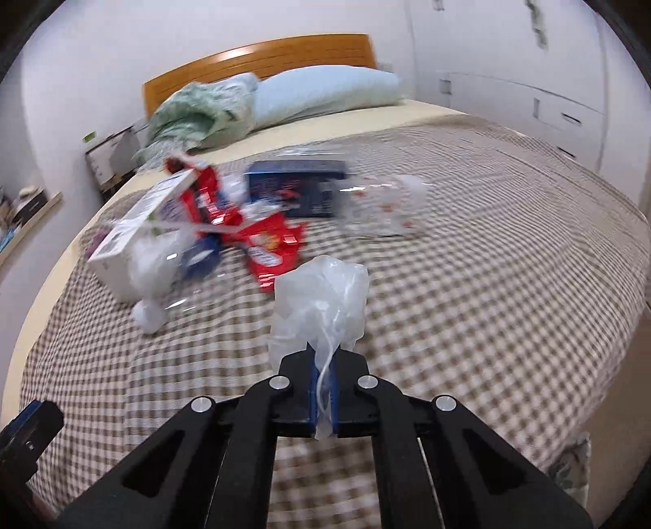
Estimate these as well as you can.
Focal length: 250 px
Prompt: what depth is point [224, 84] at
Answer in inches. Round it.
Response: About 32 inches.

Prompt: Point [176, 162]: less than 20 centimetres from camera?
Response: No.

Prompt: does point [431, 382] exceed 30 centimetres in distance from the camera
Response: No.

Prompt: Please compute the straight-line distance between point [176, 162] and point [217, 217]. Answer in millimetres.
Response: About 166 millimetres.

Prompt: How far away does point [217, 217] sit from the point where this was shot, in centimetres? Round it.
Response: About 27 centimetres.

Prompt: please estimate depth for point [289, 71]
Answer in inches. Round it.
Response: About 42 inches.

